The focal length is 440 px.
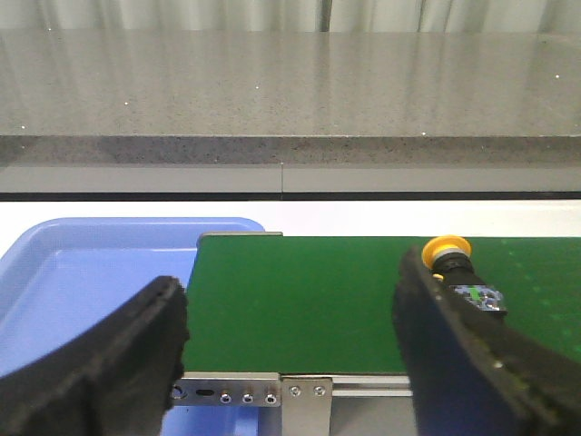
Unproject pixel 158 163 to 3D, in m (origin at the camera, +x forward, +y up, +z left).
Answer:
(0.573, 0.044, 0.171)

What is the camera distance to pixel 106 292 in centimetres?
44.8

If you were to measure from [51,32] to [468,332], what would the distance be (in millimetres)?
1166

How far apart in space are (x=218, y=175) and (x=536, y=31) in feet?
2.997

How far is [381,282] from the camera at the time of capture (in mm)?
366

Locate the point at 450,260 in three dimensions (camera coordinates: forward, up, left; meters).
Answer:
(0.339, -0.047, -0.121)

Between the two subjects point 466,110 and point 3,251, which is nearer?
point 3,251

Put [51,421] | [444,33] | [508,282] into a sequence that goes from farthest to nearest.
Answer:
1. [444,33]
2. [508,282]
3. [51,421]

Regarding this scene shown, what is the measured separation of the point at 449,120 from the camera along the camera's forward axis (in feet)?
1.957

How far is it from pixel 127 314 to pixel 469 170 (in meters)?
0.570

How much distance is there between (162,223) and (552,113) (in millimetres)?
535

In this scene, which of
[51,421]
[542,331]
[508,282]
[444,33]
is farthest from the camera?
[444,33]

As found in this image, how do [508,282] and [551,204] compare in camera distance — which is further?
[551,204]

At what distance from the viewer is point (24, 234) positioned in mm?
479

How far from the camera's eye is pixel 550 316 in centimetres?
33.4

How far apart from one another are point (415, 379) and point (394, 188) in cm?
51.8

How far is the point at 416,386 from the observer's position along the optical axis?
101mm

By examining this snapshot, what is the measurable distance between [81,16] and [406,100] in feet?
2.594

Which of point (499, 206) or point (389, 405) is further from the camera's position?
point (499, 206)

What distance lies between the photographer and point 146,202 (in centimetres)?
59.6

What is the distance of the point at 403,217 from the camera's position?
572mm

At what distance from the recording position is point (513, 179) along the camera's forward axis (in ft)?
1.965

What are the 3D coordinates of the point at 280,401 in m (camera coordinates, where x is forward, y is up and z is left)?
(0.293, -0.134, 0.007)
